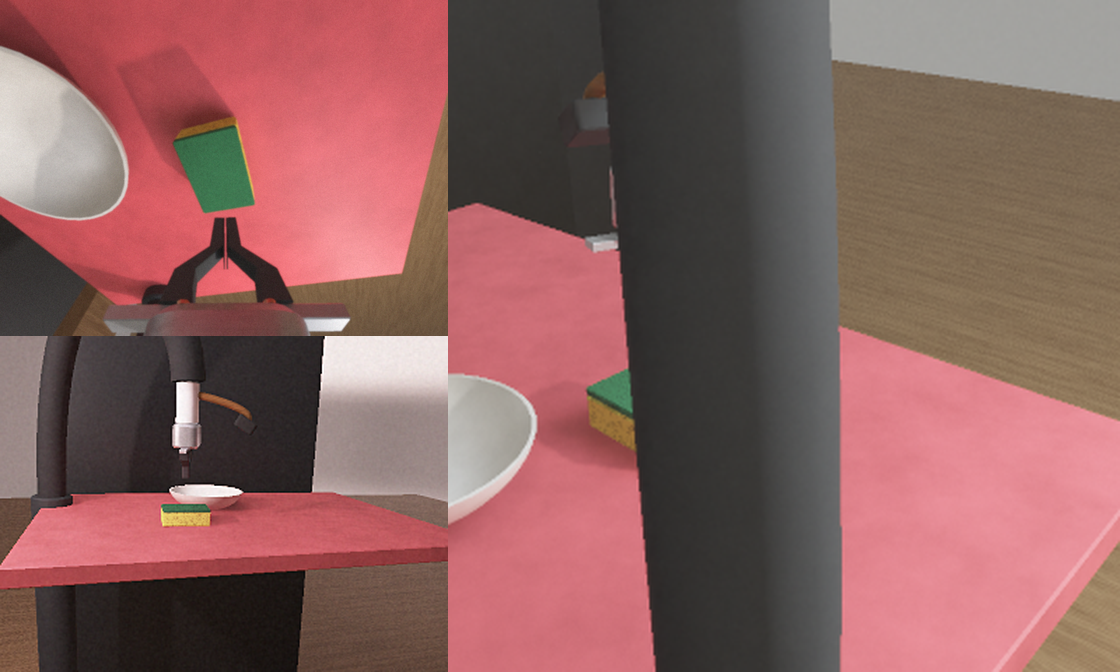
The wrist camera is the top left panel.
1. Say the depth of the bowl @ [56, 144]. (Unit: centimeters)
20.8 cm
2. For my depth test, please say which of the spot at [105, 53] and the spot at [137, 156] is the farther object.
the spot at [137, 156]
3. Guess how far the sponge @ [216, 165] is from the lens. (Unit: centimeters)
17.8 cm
